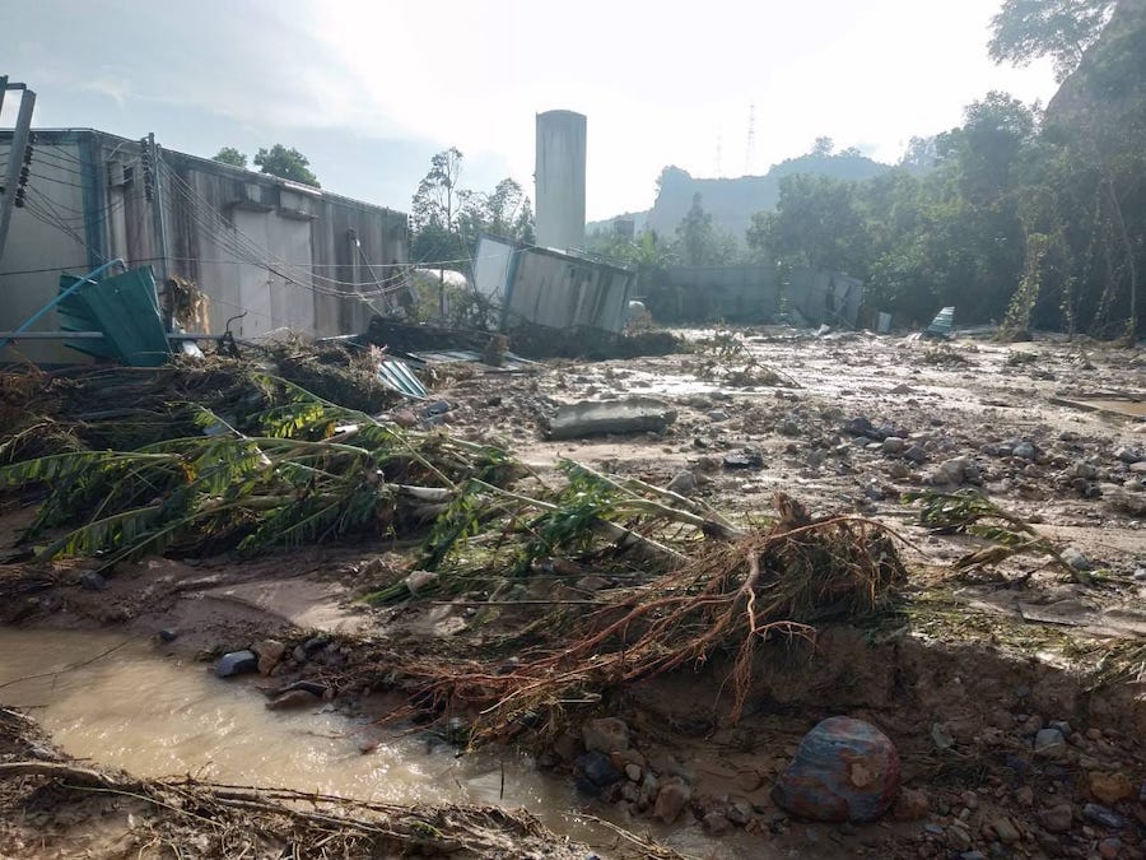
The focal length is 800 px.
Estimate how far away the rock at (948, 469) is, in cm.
502.0
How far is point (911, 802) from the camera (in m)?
2.16
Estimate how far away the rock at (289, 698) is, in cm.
290.6
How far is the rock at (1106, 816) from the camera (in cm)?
204.7
